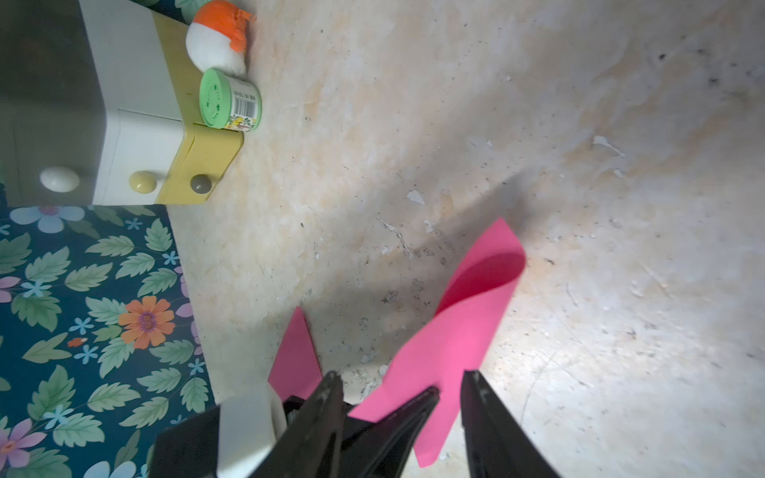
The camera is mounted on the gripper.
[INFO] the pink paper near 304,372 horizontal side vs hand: left
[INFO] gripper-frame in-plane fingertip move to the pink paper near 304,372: left: 12.7 cm / down: 23.9 cm
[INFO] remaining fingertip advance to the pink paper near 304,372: 18.7 cm
